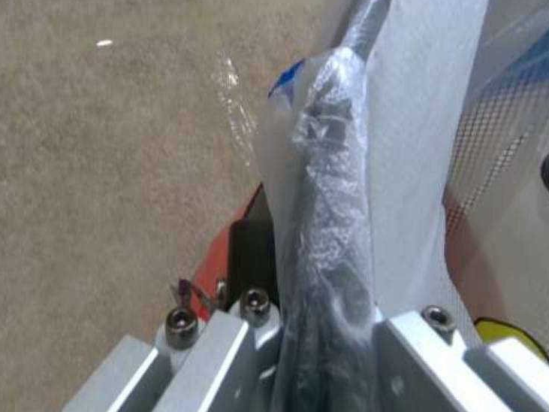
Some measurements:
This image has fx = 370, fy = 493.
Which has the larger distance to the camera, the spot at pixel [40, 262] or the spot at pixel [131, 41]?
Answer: spot at pixel [131, 41]
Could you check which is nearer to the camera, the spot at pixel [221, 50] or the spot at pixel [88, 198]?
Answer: spot at pixel [88, 198]
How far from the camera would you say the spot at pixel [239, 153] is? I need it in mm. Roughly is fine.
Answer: 531
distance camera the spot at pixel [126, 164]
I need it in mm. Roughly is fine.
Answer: 461
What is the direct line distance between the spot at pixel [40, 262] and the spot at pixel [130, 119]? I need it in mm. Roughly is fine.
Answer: 177
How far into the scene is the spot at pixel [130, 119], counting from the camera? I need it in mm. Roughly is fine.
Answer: 484
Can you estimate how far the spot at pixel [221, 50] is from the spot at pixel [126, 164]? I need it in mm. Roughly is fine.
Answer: 216
